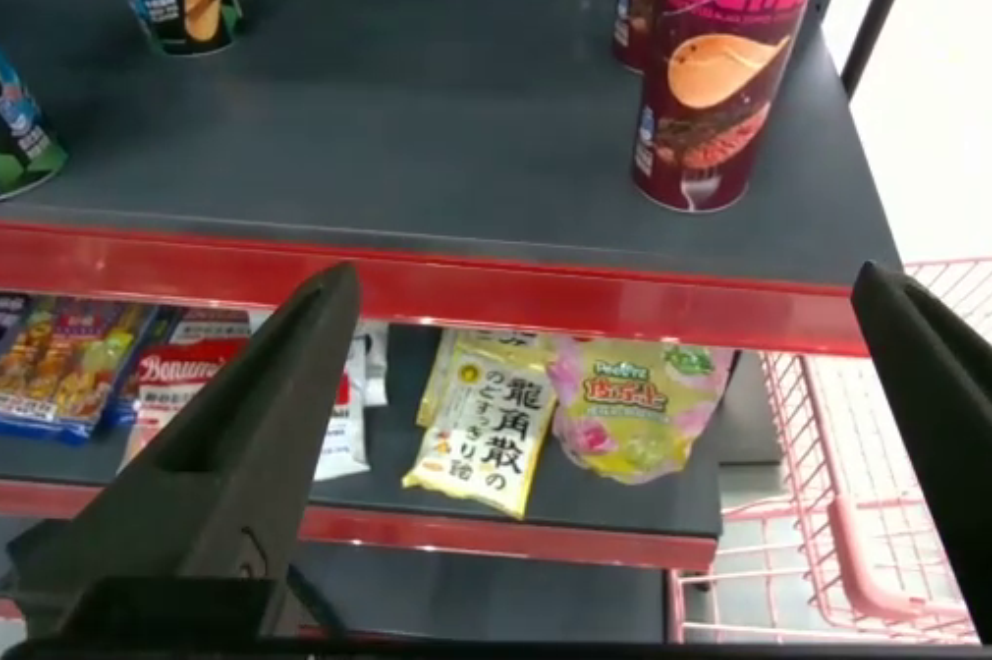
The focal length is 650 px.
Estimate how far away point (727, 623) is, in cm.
104.9
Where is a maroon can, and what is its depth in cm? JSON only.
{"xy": [710, 89], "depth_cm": 28.9}
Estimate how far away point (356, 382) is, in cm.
71.7
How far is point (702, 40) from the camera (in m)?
0.275
